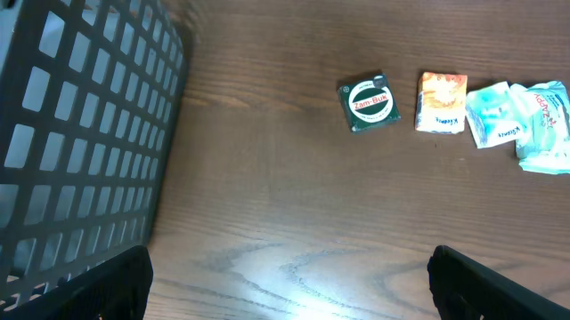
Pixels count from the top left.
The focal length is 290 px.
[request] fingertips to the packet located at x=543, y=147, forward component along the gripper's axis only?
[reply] 24.3 cm
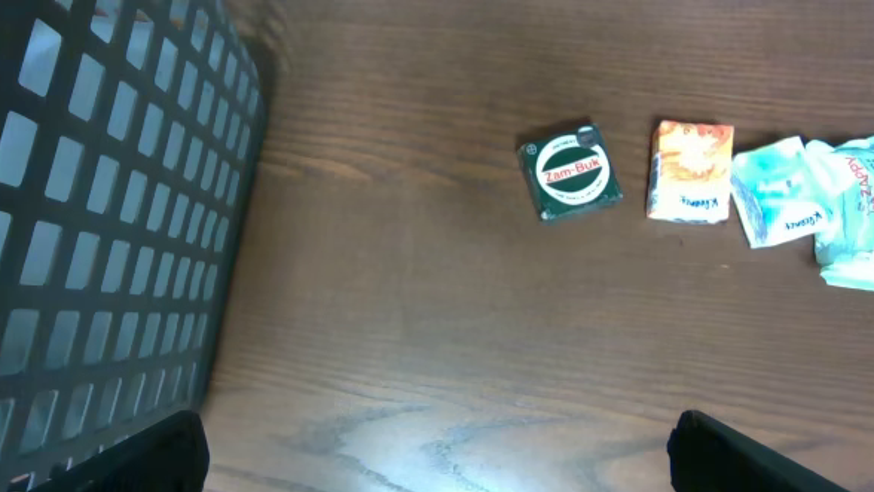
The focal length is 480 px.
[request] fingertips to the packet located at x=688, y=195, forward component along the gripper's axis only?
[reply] 27.9 cm
